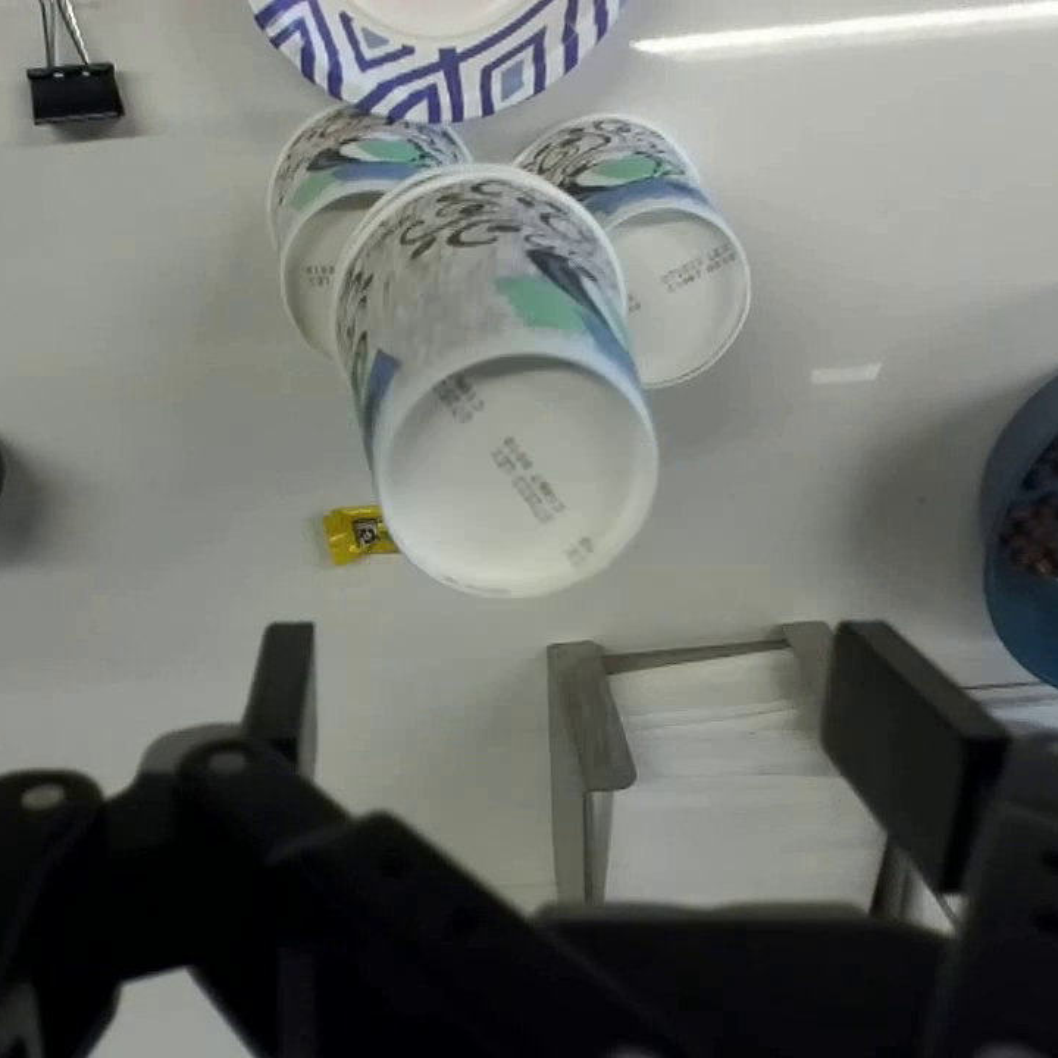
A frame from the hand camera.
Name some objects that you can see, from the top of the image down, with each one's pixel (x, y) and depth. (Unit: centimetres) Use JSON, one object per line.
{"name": "black binder clip", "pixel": [85, 91], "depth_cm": 41.1}
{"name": "patterned paper cup", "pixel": [344, 160], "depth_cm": 35.9}
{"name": "patterned paper cup", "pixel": [686, 269], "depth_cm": 35.1}
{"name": "patterned paper cup", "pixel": [504, 420], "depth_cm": 25.0}
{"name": "yellow candy wrapper", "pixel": [351, 535], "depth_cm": 50.8}
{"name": "metal napkin holder", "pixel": [589, 753], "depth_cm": 47.2}
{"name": "white napkin", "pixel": [735, 797], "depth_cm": 47.3}

